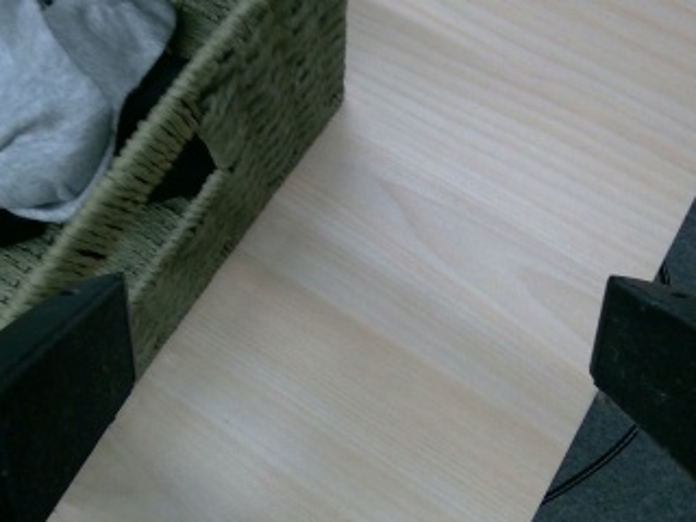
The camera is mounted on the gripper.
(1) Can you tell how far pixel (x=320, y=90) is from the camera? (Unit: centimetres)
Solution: 22.2 centimeters
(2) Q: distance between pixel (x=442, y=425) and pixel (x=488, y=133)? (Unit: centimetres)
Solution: 15.3 centimeters
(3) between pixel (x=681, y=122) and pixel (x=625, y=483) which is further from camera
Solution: pixel (x=625, y=483)
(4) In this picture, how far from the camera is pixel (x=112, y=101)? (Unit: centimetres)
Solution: 19.2 centimeters
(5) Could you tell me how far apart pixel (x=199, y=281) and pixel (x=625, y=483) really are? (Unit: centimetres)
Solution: 90.6 centimeters
